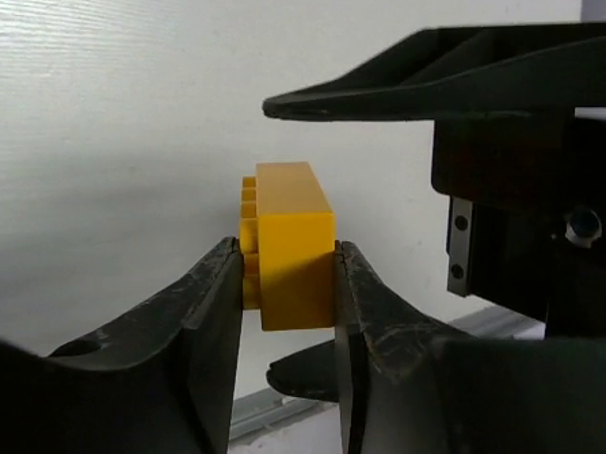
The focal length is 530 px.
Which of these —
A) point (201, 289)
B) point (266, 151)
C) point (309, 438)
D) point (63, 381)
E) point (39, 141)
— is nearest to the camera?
point (63, 381)

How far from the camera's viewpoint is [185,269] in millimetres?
416

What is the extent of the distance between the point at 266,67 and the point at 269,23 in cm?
3.5

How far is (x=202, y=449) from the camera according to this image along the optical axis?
90 mm

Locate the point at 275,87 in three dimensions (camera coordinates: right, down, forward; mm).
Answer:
(-22, -116, 435)

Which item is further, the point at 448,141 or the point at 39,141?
the point at 39,141

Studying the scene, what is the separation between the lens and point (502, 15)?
2.000 feet

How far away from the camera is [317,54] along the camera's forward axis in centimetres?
45.5

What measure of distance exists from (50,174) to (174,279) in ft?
0.40

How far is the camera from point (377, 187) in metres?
0.53

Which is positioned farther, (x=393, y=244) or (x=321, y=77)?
(x=393, y=244)

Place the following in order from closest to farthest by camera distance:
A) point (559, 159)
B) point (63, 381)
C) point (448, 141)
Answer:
point (63, 381) → point (559, 159) → point (448, 141)

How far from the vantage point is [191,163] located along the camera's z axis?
40.2 cm

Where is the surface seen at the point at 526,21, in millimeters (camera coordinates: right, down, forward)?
(280, -258, 644)

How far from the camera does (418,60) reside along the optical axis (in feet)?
0.57

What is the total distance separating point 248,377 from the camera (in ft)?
1.56

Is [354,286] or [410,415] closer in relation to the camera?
[410,415]

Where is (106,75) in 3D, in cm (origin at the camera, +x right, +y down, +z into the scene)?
(-13.2, -10.2, 35.1)

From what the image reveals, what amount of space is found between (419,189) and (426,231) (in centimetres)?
5.0

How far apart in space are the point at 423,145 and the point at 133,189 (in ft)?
1.03

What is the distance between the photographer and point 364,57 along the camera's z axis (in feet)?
1.60

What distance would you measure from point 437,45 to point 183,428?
15.1 centimetres

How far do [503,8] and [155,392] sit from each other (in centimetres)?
66.2
